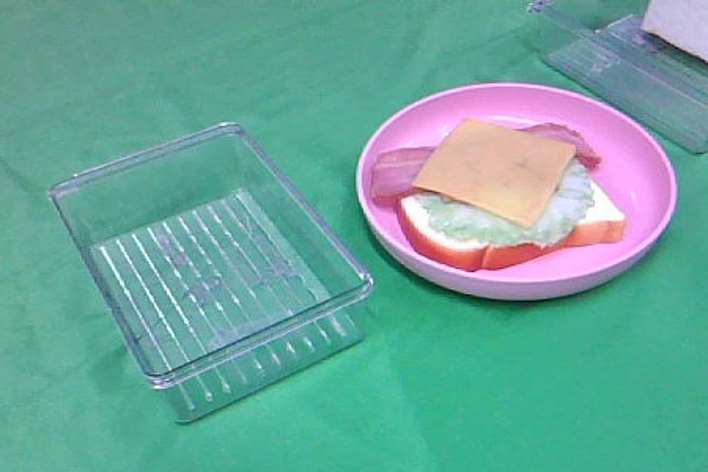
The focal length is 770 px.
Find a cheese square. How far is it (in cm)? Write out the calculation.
Position in the image: (499, 169)
Edge pixels: (440, 146), (555, 188)
Size in the image = √((555 − 440)² + (188 − 146)²) = 122 px
Real size ≈ 8.5 cm
Distance from the camera = focal length × real size / size in the image = 770 × 8.5 / 122 = 53.6 cm
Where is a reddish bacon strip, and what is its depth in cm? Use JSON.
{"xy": [395, 169], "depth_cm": 53.3}
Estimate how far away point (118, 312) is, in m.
0.434
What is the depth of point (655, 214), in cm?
50.7
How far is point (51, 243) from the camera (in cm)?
53.3
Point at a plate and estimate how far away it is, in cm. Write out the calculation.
Position in the image: (636, 173)
Edge pixels: (357, 191), (675, 191)
Size in the image = 675 − 357 = 318 px
Real size ≈ 20.7 cm
Distance from the camera = focal length × real size / size in the image = 770 × 20.7 / 318 = 50.1 cm
